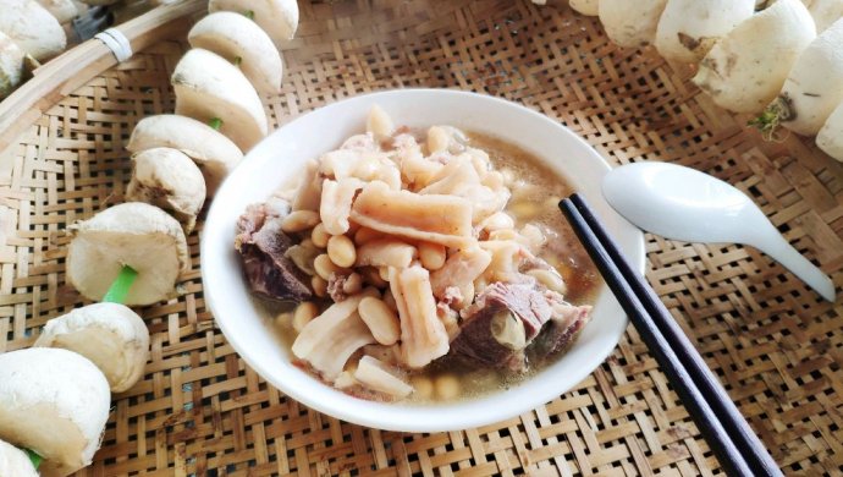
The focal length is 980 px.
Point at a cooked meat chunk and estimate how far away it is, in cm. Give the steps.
Position in the image: (516, 323)
Opposite edges: (451, 344), (589, 308)
Span in pixels = sqrt((589 - 451)^2 + (344 - 308)^2) = 143 px
True span ≈ 6.3 cm
Distance from the camera = focal length * true span / span in pixels = 980 * 6.3 / 143 = 43.2 cm
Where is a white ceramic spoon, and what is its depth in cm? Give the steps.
Position in the image: (701, 214)
Opposite edges: (609, 173), (833, 285)
Span in pixels = sqrt((833 - 609)^2 + (285 - 173)^2) = 250 px
True span ≈ 12.5 cm
Distance from the camera = focal length * true span / span in pixels = 980 * 12.5 / 250 = 49.0 cm
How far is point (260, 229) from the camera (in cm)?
47.0
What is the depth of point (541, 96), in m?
0.608
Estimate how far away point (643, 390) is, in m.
0.470
